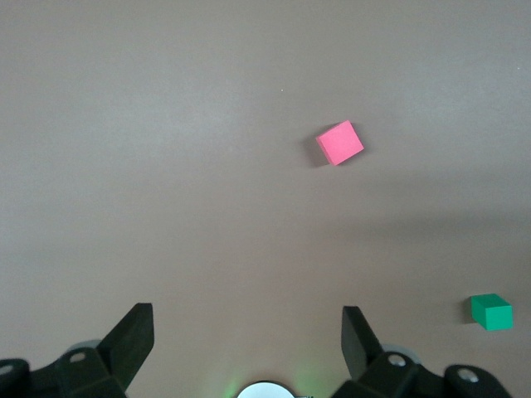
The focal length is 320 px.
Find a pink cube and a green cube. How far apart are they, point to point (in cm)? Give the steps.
Pink cube: at (340, 143), depth ~ 56.8 cm
Green cube: at (491, 310), depth ~ 61.9 cm
Gap across the image ~ 43.9 cm
Depth gap = 61.9 - 56.8 = 5.1 cm
Total distance = sqrt(gap across the image**2 + depth gap**2) = sqrt(43.9**2 + 5.1**2) = 44.2 cm
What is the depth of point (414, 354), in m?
0.694
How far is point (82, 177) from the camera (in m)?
0.663
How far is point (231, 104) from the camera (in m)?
0.622
